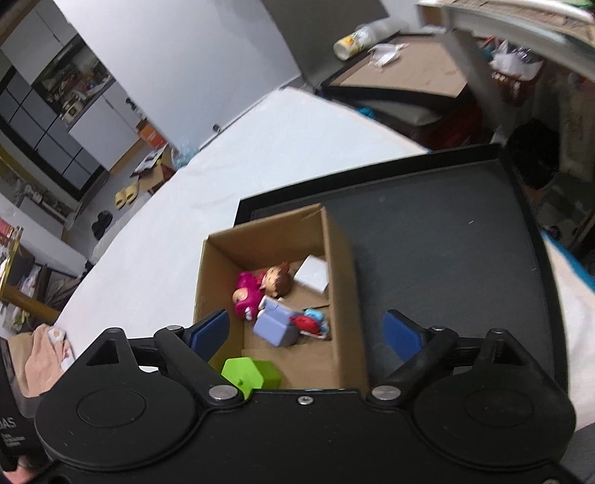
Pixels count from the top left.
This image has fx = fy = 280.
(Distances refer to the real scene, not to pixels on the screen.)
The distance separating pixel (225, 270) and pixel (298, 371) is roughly 15.3 centimetres.
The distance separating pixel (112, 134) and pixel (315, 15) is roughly 239.7 centimetres.
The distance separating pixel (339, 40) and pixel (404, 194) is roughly 63.2 centimetres.
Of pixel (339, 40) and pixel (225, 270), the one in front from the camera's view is pixel (225, 270).
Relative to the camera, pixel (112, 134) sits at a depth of 201.9 centimetres.
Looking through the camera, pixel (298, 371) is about 28.7 centimetres away.
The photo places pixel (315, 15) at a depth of 60.2 centimetres.
